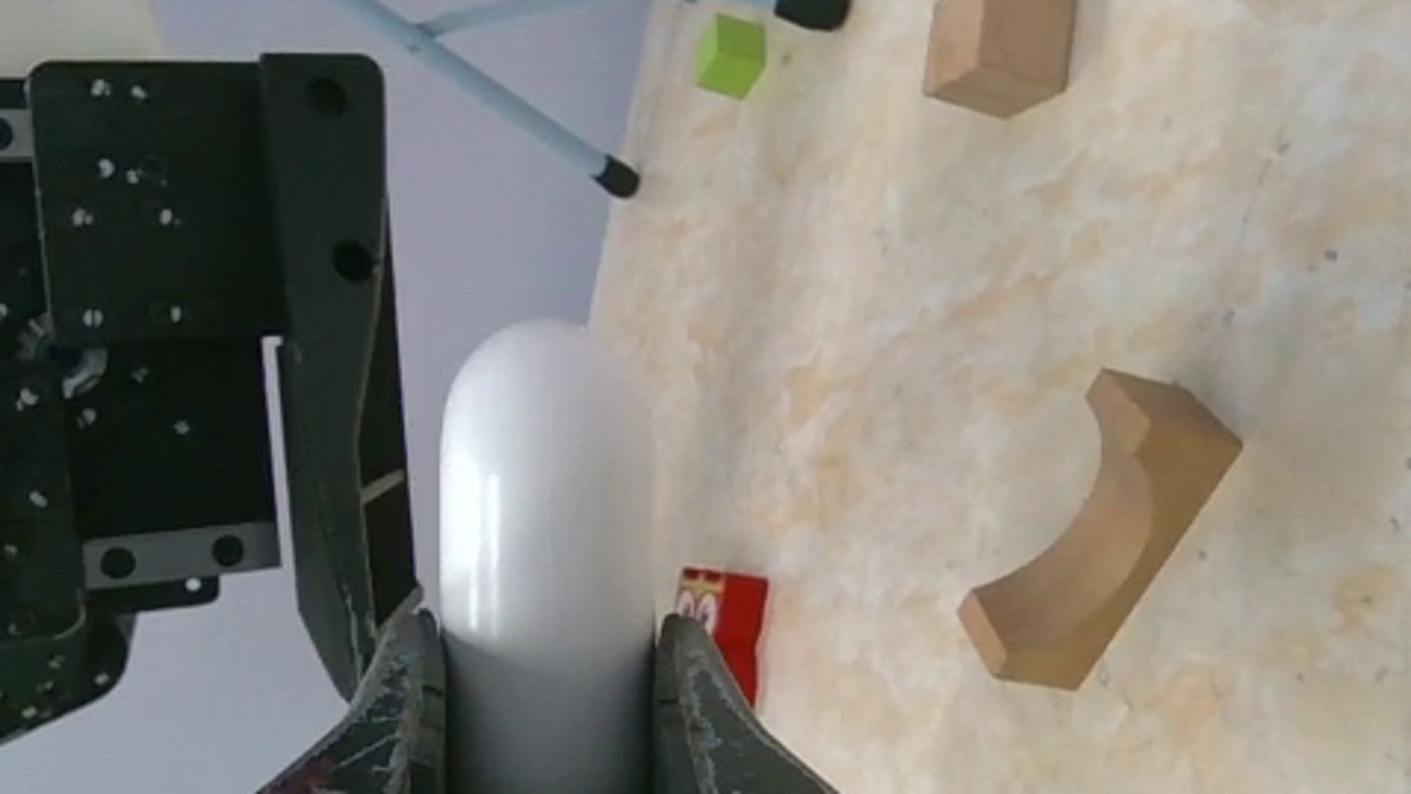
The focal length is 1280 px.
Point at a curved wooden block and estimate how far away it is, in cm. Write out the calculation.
Pixel: (1043, 618)
Opposite edges: (1000, 678), (1182, 391)
Apparent size = √((1182 - 1000)² + (678 - 391)²) = 340 px
Real size ≈ 7.9 cm
Depth = focal length × real size / apparent size = 1280 × 7.9 / 340 = 29.7 cm
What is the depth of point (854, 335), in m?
0.462
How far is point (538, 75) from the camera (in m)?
0.818
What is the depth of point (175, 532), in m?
0.242
